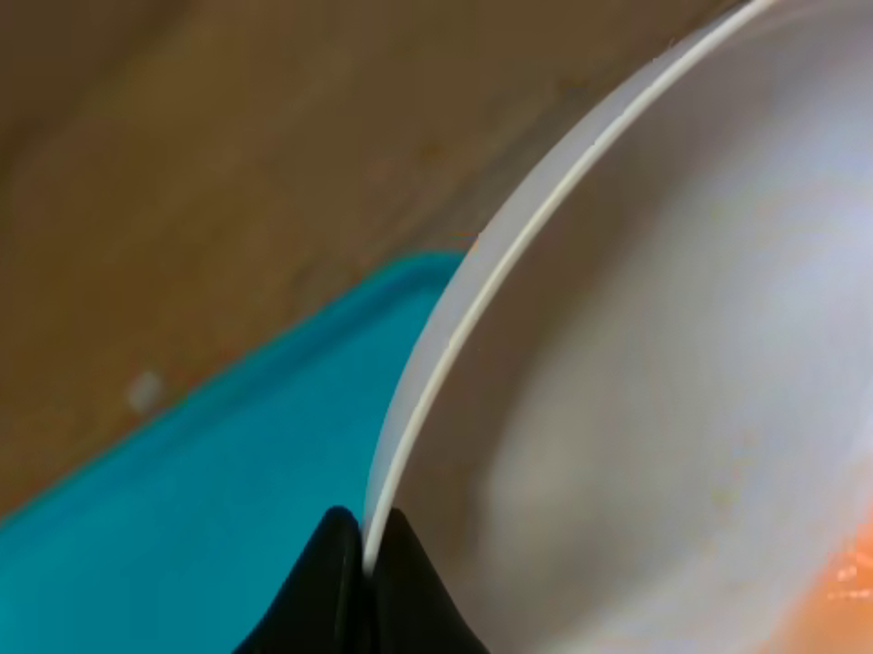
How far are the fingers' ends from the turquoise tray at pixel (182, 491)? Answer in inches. 11.0 inches
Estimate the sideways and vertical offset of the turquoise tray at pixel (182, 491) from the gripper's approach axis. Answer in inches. left 4.2 inches and down 6.5 inches
